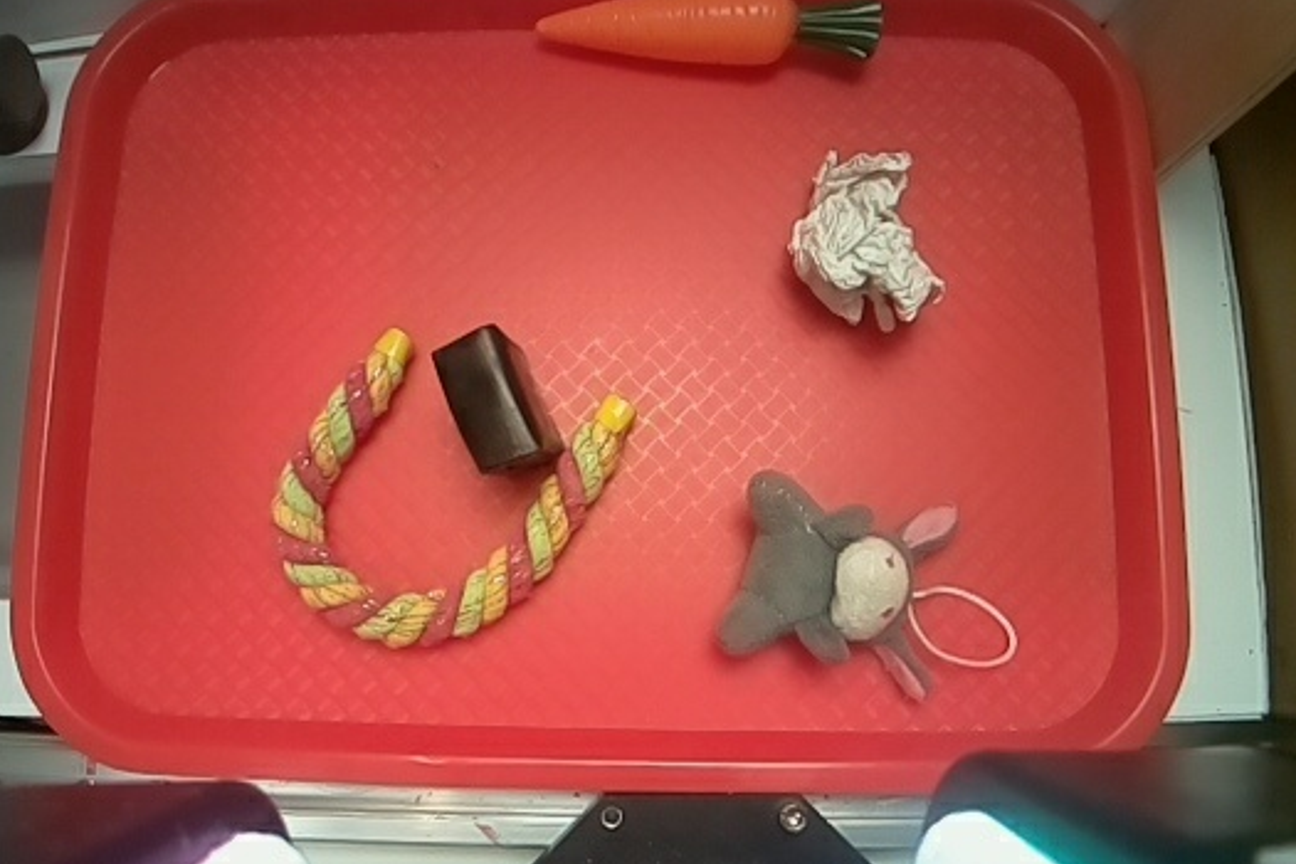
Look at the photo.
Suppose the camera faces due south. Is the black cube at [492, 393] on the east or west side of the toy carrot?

East.

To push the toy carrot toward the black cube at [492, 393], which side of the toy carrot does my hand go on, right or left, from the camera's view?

Right.

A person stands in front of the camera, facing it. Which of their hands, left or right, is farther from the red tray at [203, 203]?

Left.

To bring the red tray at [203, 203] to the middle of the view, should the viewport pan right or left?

Left.

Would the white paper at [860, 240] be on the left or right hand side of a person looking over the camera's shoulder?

Right.

